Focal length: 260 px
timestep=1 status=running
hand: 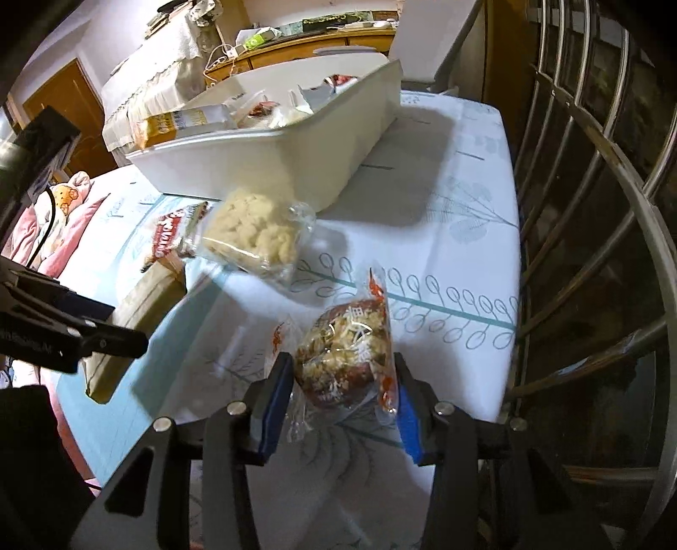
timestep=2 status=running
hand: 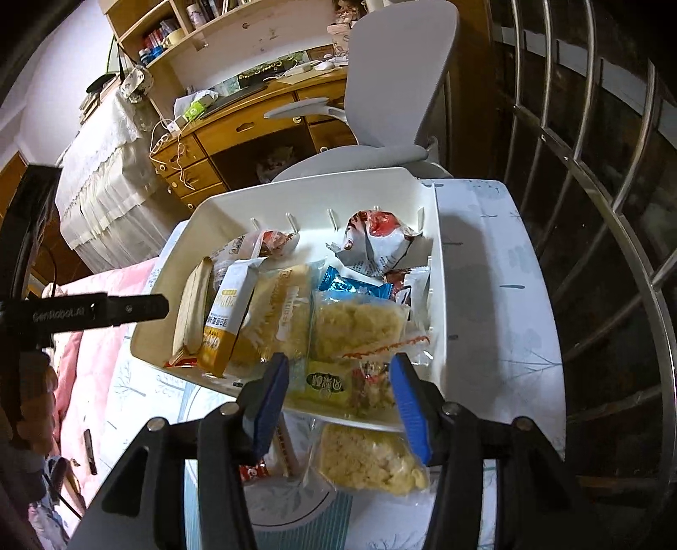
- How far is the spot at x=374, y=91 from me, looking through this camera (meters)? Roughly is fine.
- Approximately 0.56 m.
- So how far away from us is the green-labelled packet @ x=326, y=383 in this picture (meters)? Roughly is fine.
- The camera is 0.22 m from the green-labelled packet @ x=326, y=383.
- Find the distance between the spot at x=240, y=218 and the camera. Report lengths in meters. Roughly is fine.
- About 0.37 m from the camera.
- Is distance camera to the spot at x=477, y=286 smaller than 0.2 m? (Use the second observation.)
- No
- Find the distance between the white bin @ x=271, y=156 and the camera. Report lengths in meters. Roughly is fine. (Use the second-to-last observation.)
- Looks like 0.15 m.
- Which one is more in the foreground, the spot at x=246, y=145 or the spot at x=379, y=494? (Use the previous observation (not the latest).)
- The spot at x=379, y=494 is the nearer one.
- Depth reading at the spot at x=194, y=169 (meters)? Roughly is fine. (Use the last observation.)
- That's 1.05 m.
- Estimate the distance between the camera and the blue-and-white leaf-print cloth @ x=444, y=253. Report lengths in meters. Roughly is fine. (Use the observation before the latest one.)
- It's 0.17 m away.
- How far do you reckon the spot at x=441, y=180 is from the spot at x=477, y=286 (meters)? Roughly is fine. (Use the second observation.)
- approx 0.20 m
